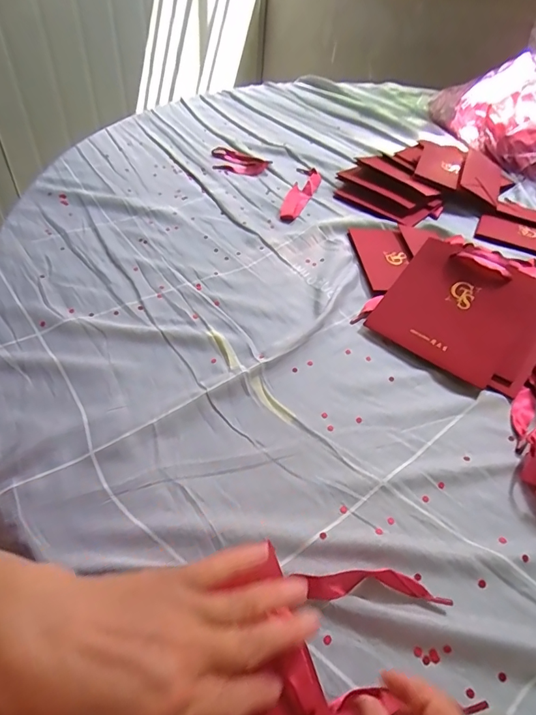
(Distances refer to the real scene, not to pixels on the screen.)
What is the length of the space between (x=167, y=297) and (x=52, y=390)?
16.7cm

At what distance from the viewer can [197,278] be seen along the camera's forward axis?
0.539 meters

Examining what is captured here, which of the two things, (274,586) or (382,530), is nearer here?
(274,586)

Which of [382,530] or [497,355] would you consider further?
[497,355]

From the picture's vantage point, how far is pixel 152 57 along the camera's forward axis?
1.579 m

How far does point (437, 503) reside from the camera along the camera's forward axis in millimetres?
363

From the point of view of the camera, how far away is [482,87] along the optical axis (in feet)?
3.042

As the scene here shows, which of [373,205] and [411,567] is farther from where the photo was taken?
[373,205]

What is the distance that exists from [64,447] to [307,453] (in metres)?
0.205

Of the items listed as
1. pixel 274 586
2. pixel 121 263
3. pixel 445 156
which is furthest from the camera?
pixel 445 156

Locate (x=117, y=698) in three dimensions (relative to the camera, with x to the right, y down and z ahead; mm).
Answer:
(-65, 147, 189)

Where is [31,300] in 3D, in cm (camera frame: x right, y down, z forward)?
(-26.4, -6.4, 49.0)

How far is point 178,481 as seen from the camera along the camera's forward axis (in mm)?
359

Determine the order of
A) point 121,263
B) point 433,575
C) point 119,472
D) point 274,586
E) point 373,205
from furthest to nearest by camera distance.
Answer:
point 373,205 > point 121,263 > point 119,472 > point 433,575 > point 274,586

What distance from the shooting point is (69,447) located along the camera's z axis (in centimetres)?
36.7

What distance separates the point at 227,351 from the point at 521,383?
307 millimetres

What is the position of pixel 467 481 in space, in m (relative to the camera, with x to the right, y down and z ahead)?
(0.173, 0.107, 0.380)

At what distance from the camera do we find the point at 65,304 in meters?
0.489

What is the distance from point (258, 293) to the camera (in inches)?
20.91

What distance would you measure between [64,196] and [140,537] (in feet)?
1.736

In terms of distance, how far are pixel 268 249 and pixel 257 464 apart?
32.7 centimetres

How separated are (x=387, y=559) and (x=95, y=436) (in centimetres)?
25.5

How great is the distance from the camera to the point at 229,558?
263 mm
